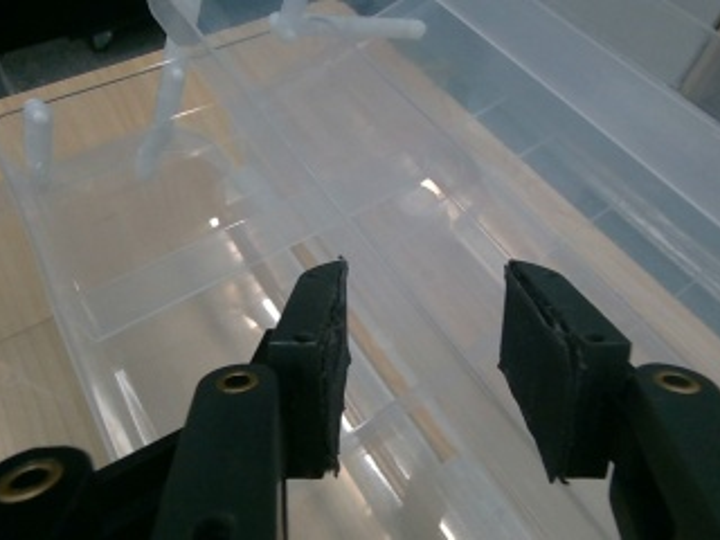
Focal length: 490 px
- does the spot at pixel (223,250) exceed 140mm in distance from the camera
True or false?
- True
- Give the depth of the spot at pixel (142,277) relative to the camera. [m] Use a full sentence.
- The range from the camera to the spot at pixel (142,277) is 0.33m.
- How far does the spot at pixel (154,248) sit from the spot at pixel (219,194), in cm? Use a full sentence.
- The actual distance between the spot at pixel (219,194) and the spot at pixel (154,248) is close to 6cm.
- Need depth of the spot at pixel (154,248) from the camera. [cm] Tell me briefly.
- The depth of the spot at pixel (154,248) is 34cm.
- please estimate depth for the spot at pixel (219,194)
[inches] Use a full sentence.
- The distance between the lens and the spot at pixel (219,194) is 14in.
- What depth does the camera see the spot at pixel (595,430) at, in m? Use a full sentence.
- Relative to the camera, the spot at pixel (595,430) sits at a depth of 0.07m.
